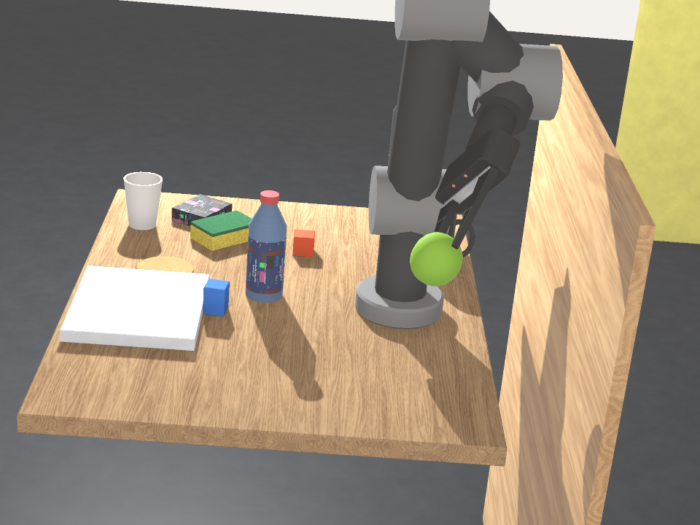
From the viewpoint of this photo, pixel (149, 330) is 6.7ft away.
From the viewpoint of this photo, pixel (181, 77) is 18.6ft away.
From the viewpoint of this photo, the box @ (199, 209) is 8.1ft away.
From the viewpoint of this photo, the block @ (216, 297) is 7.0ft away.
From the viewpoint of this photo, the cube @ (303, 243) is 7.7ft away.
From the viewpoint of this photo, the bottle @ (266, 251) is 7.1ft away.
The distance between the camera and pixel (659, 369) comes out to 11.8ft.
Between pixel (179, 55) and pixel (574, 184), the one closer to the camera is pixel (574, 184).
